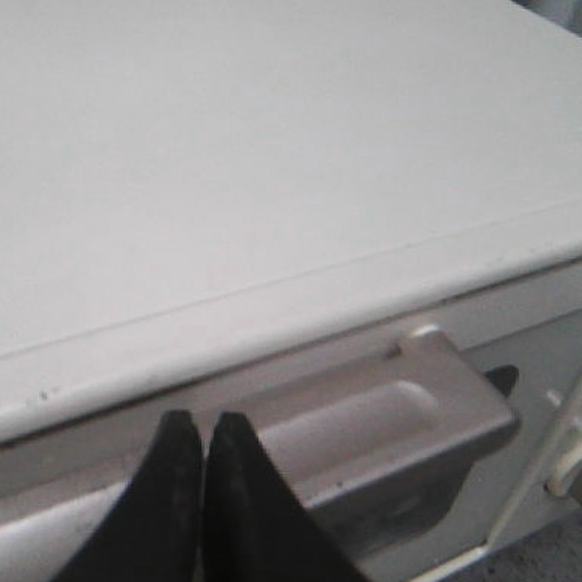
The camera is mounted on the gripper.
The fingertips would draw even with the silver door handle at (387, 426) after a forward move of 2 centimetres.
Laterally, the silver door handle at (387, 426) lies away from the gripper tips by 4 centimetres to the right.
